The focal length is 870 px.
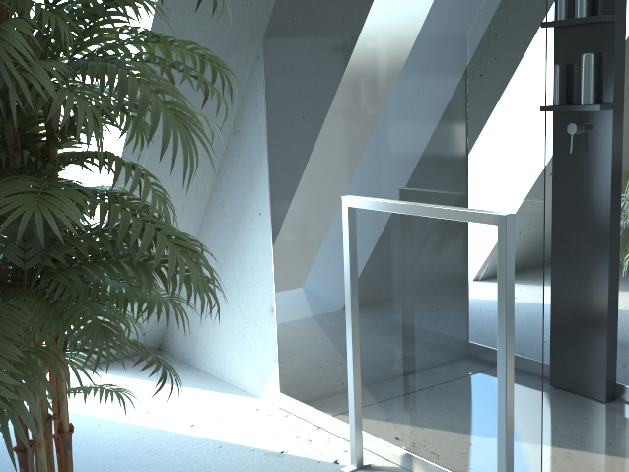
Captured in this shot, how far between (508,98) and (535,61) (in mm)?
119

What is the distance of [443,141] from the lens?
7.99 ft

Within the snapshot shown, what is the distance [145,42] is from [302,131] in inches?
47.4

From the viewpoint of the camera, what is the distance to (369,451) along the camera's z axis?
2.88 metres

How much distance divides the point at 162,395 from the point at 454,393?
1402 millimetres

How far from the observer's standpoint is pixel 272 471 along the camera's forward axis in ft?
8.99

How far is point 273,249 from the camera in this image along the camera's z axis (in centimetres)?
319

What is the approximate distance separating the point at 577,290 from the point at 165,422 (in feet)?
5.25

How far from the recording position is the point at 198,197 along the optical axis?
3493 millimetres

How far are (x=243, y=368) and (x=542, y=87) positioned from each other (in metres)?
1.81

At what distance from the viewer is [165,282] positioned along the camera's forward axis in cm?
160

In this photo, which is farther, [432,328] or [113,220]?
[432,328]

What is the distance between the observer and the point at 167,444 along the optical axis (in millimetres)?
2972

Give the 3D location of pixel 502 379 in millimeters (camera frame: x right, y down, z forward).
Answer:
(463, 357, 2193)

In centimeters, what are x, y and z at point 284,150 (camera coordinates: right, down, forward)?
(-11, -30, 305)

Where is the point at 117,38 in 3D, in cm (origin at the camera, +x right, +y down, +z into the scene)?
(-40, -40, 178)

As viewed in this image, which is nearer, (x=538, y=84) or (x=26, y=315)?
(x=26, y=315)

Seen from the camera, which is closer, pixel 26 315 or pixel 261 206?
pixel 26 315

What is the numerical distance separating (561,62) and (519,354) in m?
1.36

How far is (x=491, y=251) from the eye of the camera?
7.69 feet

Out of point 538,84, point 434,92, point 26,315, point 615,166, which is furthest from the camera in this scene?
point 615,166

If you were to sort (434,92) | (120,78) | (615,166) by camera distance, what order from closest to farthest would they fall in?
(120,78) → (434,92) → (615,166)

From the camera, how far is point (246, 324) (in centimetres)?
342
